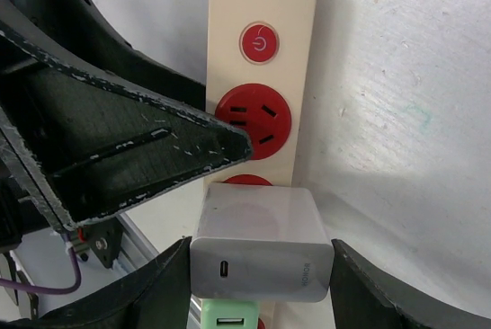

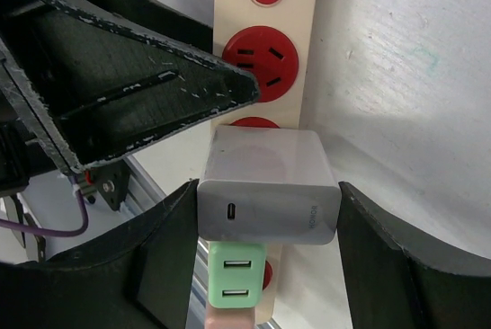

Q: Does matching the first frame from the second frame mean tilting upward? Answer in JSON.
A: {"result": "yes"}
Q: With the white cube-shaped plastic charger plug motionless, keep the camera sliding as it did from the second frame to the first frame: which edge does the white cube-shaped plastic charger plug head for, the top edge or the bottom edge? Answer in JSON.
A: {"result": "the bottom edge"}
